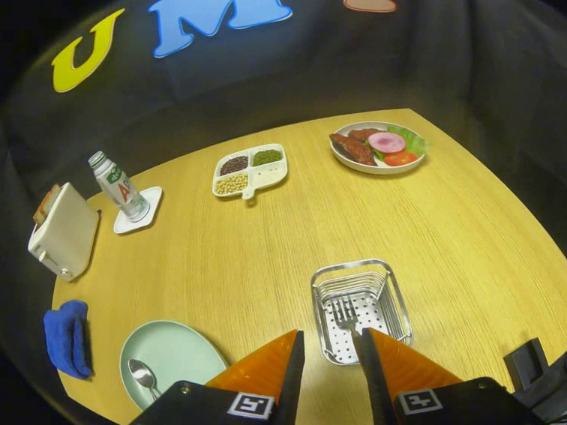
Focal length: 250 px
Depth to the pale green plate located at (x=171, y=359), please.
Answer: roughly 25.6cm
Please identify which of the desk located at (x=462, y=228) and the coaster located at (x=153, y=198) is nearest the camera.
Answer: the desk
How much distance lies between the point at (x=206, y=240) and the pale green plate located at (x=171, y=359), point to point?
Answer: roughly 23.5cm
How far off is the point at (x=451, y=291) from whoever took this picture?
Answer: roughly 24.2cm
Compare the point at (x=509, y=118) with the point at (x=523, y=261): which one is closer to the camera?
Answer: the point at (x=523, y=261)
